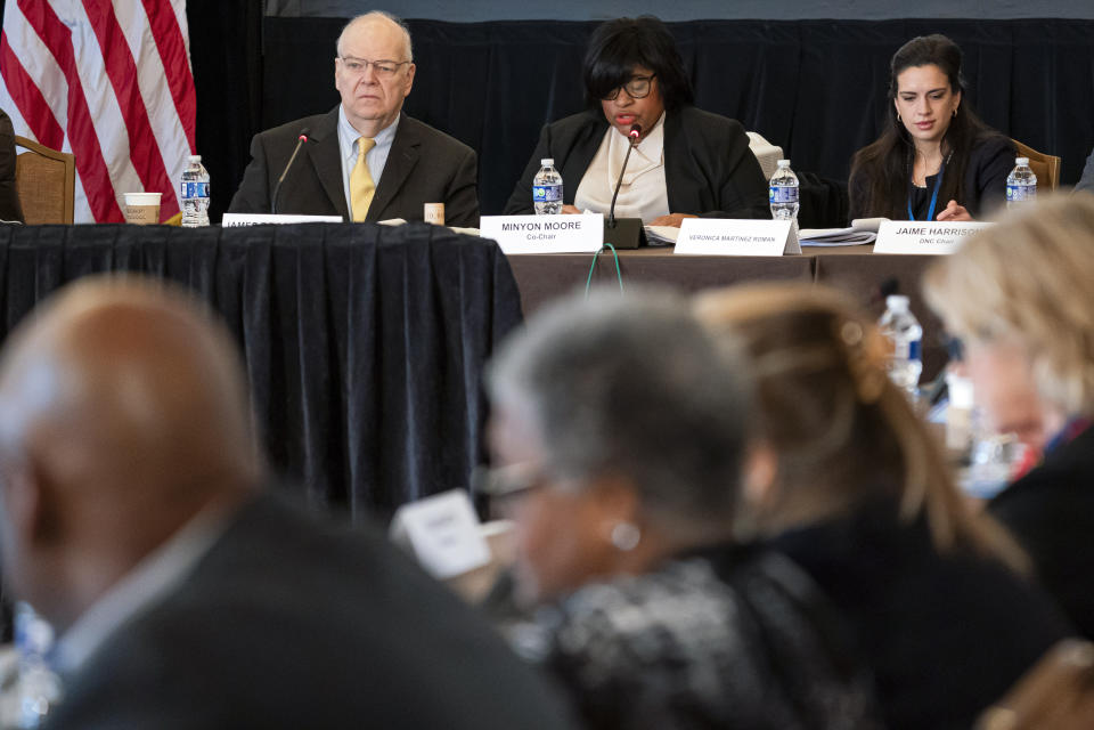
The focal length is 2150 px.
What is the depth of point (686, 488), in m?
2.40
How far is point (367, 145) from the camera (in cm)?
517.1
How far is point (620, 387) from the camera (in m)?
2.38
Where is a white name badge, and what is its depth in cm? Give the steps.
Position in the image: (736, 237)
Edges: (678, 237), (797, 237)
Size in pixels = 797 − 678 = 119 px
Actual size ≈ 24.8 cm
Depth = focal length × actual size ÷ size in pixels = 2150 × 24.8 ÷ 119 = 448.1 cm
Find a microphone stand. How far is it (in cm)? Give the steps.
Position in the image: (625, 225)
Edges: (622, 248), (631, 124)
Size in pixels = √((631 − 622)² + (248 − 124)²) = 124 px
Actual size ≈ 26.8 cm
Depth = focal length × actual size ÷ size in pixels = 2150 × 26.8 ÷ 124 = 464.7 cm
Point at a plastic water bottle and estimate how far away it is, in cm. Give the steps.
Position in the image: (903, 343)
Edges: (896, 294), (913, 399)
Size in pixels = √((913 − 896)² + (399 − 294)²) = 106 px
Actual size ≈ 20.4 cm
Depth = focal length × actual size ÷ size in pixels = 2150 × 20.4 ÷ 106 = 413.8 cm
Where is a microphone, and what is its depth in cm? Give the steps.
Position in the image: (623, 169)
Edges: (607, 226), (636, 123)
Size in pixels = √((636 − 607)² + (226 − 123)²) = 107 px
Actual size ≈ 24.7 cm
Depth = focal length × actual size ÷ size in pixels = 2150 × 24.7 ÷ 107 = 496.3 cm
